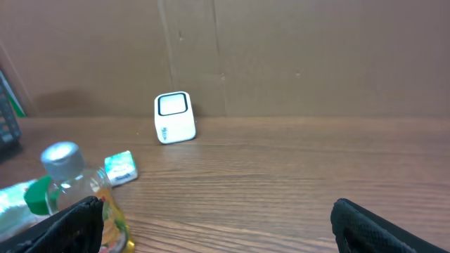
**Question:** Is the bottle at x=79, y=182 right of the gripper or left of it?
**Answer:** left

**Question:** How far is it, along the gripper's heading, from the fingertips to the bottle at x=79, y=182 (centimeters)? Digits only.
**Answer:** 10.6

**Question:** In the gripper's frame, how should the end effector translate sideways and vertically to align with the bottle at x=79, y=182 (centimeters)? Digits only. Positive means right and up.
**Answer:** [-14.2, -7.2]

